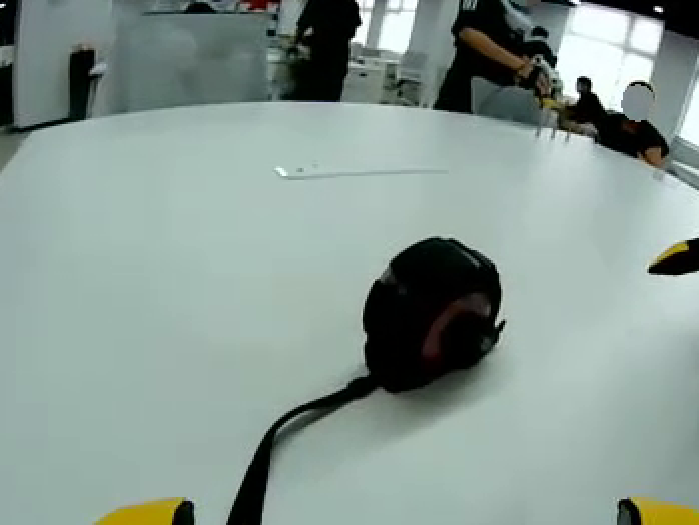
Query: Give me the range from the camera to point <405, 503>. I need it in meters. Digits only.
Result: 0.184
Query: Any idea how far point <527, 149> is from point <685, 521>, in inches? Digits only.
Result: 45.1
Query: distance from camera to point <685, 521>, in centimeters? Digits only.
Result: 6.5
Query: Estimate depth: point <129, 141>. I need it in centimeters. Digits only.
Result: 69.3
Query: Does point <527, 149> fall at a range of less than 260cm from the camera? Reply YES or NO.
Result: YES
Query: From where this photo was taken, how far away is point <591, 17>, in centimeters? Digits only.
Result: 478.5
